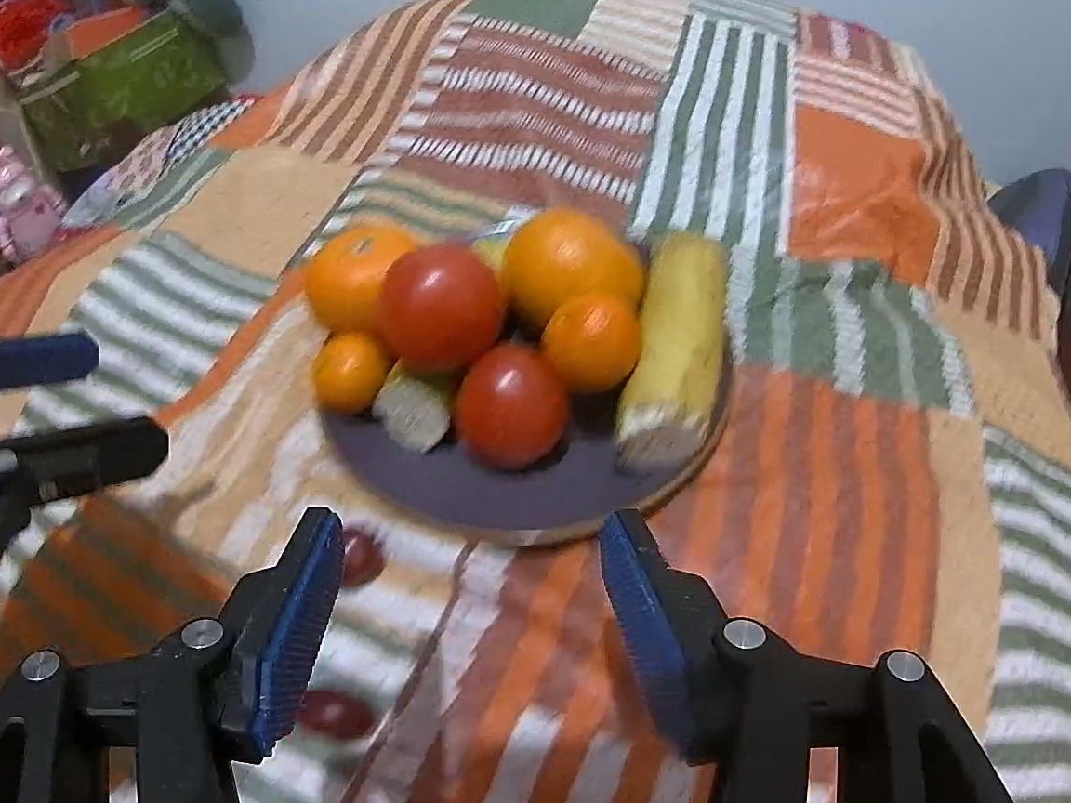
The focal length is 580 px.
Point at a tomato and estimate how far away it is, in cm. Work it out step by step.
Pixel: (513, 399)
Endpoints: (477, 363), (543, 456)
Apparent size = √((543 − 477)² + (456 − 363)²) = 114 px
Real size ≈ 4.4 cm
Depth = focal length × real size ÷ apparent size = 580 × 4.4 ÷ 114 = 22.4 cm
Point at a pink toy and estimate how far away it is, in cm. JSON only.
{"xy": [28, 205], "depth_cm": 71.0}
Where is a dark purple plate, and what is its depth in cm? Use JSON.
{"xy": [560, 499], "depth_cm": 21.4}
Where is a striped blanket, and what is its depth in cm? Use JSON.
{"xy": [477, 801], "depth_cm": 14.5}
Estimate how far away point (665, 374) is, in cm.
20.2
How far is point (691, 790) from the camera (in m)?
0.14
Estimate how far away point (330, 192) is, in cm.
40.3
